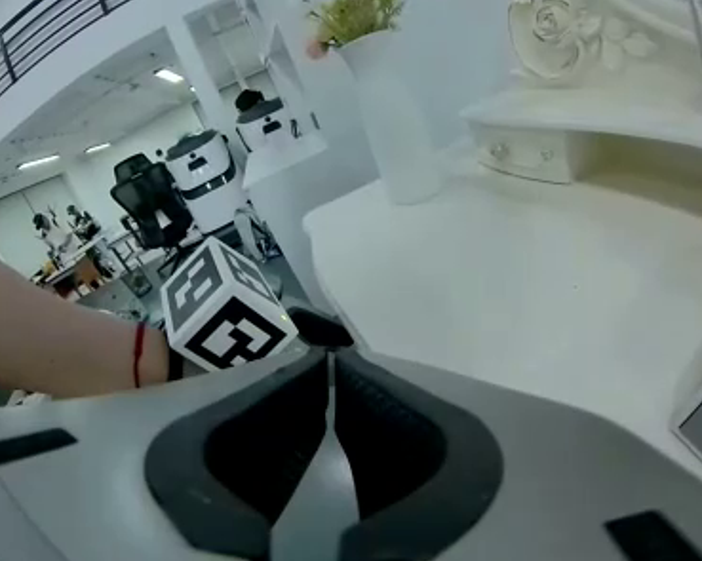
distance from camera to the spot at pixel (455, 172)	44 cm
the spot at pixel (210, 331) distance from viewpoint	18 cm
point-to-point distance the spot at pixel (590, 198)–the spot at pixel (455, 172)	22 cm
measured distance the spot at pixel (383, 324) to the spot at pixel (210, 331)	15 cm
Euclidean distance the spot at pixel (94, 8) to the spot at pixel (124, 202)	242 cm
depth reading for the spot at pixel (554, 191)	30 cm
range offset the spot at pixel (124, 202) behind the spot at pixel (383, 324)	161 cm
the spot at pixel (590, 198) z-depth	27 cm
